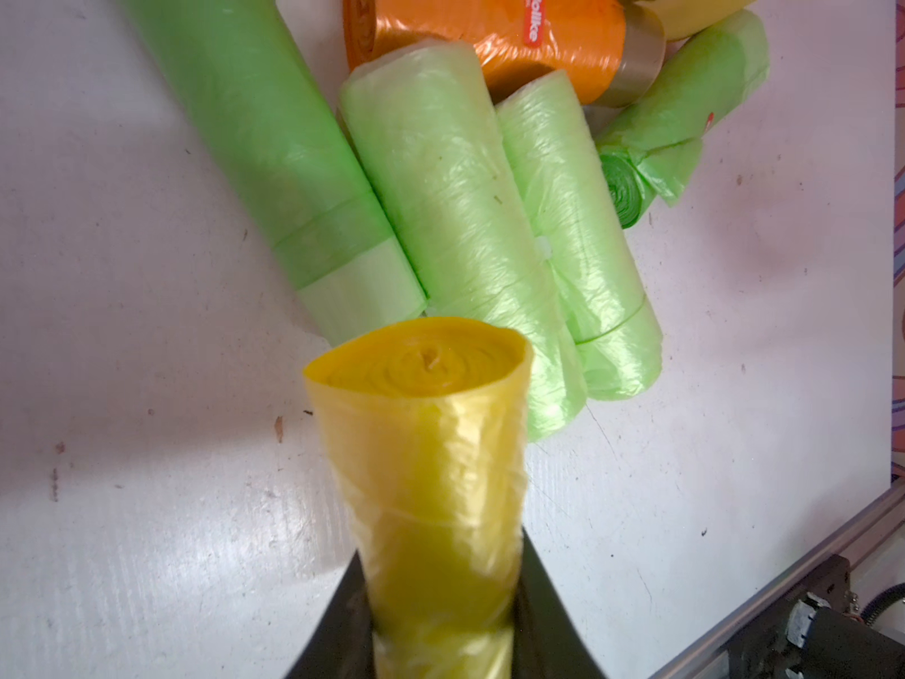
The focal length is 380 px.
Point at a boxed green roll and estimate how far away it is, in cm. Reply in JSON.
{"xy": [227, 55], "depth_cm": 10.8}
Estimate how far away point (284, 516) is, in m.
0.153
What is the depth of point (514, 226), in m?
0.137
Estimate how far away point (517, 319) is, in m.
0.141
